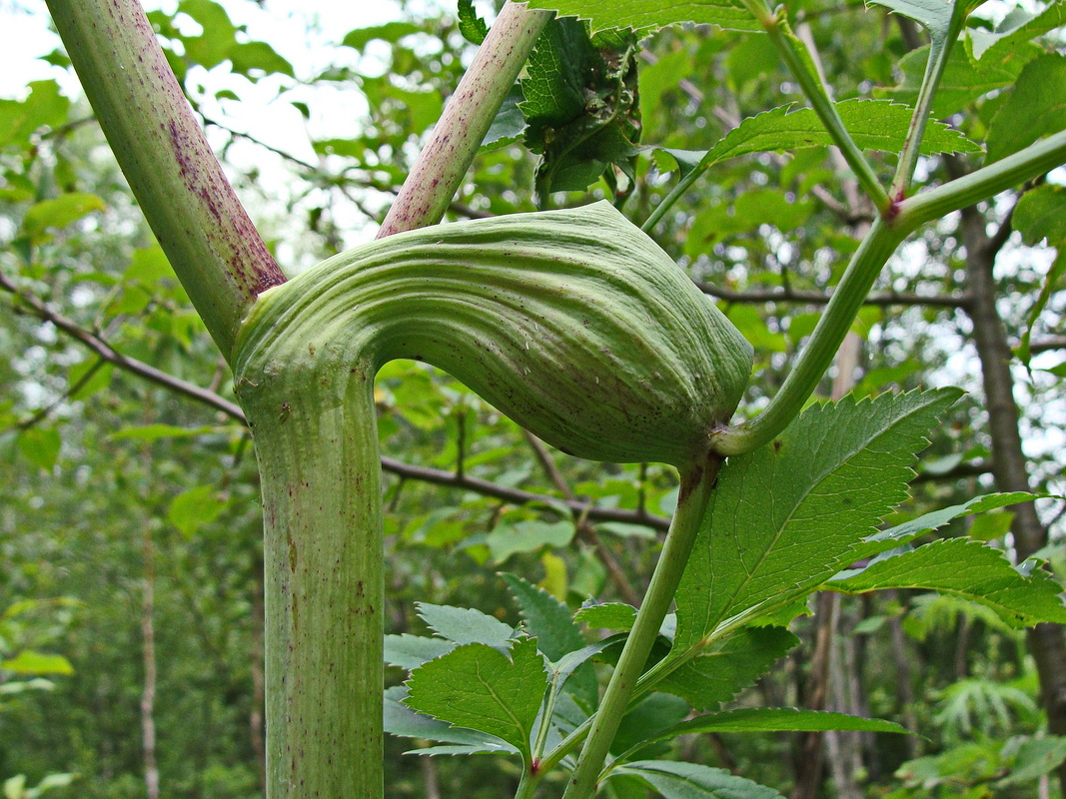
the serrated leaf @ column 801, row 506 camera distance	21.3 cm
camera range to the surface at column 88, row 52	21.0 cm
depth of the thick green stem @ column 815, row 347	19.5 cm
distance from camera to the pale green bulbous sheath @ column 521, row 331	20.2 cm
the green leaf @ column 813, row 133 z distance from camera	24.6 cm
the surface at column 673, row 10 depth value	21.1 cm
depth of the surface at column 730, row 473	21.1 cm
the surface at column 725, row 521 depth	21.5 cm
